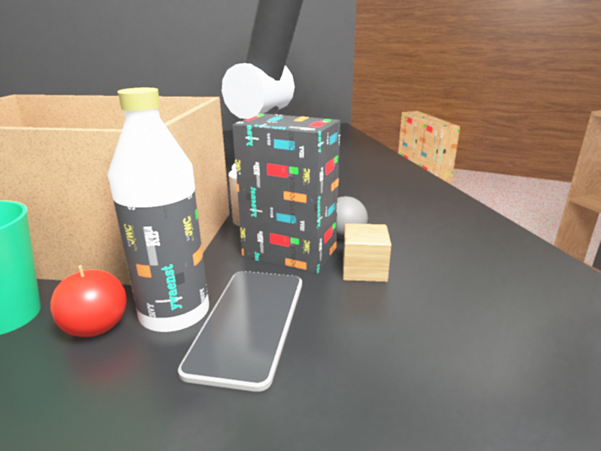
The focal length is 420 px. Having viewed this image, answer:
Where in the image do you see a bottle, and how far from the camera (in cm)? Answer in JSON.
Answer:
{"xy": [157, 217], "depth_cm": 34.8}

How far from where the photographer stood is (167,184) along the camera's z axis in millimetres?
342

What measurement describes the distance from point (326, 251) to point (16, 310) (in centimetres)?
31.7

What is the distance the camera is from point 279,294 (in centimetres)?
43.5

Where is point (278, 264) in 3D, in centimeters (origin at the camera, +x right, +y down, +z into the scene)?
(-2.6, 4.6, 50.2)

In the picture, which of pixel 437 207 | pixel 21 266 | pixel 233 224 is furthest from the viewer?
pixel 437 207

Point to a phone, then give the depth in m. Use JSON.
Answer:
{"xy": [243, 333], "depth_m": 0.381}

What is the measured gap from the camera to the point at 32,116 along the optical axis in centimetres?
60.5

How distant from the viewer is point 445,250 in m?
0.533

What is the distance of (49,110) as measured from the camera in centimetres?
59.8

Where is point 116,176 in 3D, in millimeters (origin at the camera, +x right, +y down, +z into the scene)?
(-147, -39, 338)

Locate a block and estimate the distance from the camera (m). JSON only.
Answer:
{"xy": [366, 252], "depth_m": 0.455}

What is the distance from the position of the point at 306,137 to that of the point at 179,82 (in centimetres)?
75.9

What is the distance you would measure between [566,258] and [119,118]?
1.997ft

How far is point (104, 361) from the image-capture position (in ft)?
1.188

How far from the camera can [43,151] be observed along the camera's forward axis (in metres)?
0.411

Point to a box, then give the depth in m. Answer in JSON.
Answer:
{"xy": [288, 189], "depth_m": 0.455}

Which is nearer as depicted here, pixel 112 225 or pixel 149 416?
pixel 149 416

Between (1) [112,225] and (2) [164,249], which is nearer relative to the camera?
(2) [164,249]

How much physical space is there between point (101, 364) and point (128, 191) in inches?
5.88

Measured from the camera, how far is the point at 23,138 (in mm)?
408
